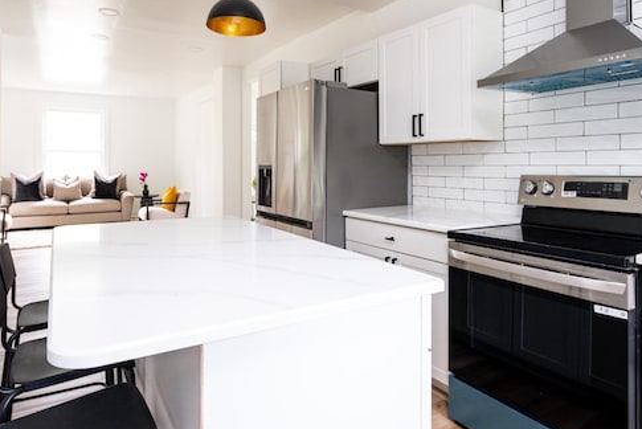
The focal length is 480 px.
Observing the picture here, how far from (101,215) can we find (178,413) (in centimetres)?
852

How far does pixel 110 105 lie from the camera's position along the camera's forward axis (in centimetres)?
979

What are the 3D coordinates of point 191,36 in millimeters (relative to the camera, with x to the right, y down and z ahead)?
(-1357, -1851, 5053)

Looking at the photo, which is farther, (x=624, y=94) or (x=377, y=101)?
(x=377, y=101)

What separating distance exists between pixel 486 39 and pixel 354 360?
218 cm

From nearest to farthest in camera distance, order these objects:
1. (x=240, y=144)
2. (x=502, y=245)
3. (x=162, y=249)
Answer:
(x=162, y=249) → (x=502, y=245) → (x=240, y=144)

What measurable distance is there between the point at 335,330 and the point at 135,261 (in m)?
0.71

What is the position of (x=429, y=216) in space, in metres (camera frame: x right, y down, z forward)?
(0.62, 0.01, 2.78)

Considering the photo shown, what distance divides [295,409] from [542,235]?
1.53 m

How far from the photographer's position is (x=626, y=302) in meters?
1.55

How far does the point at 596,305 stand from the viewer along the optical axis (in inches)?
64.3

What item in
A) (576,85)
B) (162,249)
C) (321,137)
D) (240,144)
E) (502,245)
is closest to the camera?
(162,249)

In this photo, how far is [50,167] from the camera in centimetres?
927

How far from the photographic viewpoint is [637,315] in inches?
61.3

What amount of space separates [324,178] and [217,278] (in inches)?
78.7

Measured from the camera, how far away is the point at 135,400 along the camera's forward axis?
1189 millimetres

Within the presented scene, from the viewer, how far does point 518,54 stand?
2.69m

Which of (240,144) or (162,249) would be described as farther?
(240,144)

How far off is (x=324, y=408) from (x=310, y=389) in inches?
2.7

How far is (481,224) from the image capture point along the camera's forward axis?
2.45m

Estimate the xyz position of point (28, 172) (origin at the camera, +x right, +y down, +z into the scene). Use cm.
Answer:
(-557, -79, 902)

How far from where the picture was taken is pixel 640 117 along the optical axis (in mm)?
2148

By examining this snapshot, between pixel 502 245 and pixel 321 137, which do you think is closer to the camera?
pixel 502 245
